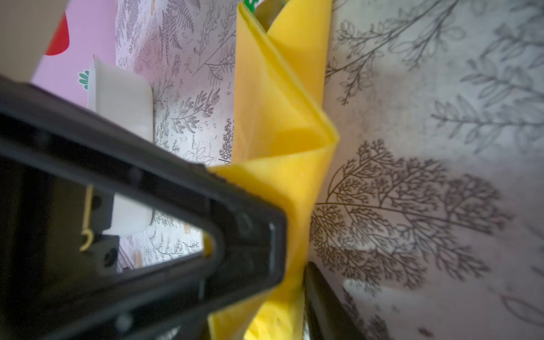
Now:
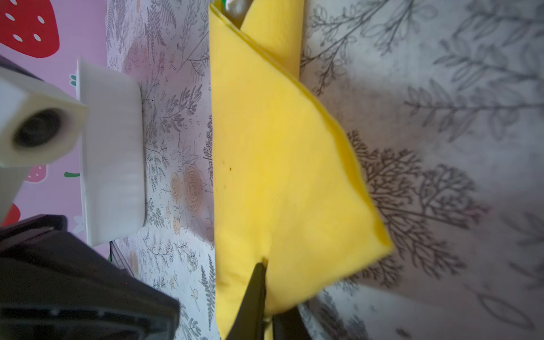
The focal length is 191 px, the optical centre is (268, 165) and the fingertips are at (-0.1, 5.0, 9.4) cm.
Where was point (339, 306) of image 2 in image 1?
[360, 307]
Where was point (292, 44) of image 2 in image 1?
[317, 53]
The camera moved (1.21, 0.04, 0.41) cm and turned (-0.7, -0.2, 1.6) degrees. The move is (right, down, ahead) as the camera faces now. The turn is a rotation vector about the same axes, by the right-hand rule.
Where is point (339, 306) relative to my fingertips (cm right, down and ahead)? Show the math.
Match in image 1: (360, 307)
Lens distortion: small
Corrected for the turn = (360, 307) rotated by (0.7, 0.2, -1.6) degrees = (364, 301)
Disparity in x = 364 − 339 = 25 px
Pixels from centre = 364 − 268 = 96 px
Depth = (focal length × move right − pixels from centre × move ahead) ÷ disparity = (191 × 1.21 − 96 × 0.41) ÷ 25 = (231.11 − 39.36) ÷ 25 = 191.75 ÷ 25 = 7.7 cm
Right of the camera ≈ 2.9 cm
Down from the camera ≈ 5.3 cm
Offset = (right, down, depth) − fingertips = (2.9, 5.3, 7.7) − (-0.1, 5.0, 9.4) = (3.0, 0.3, -1.7) cm
Between the fingers? maybe
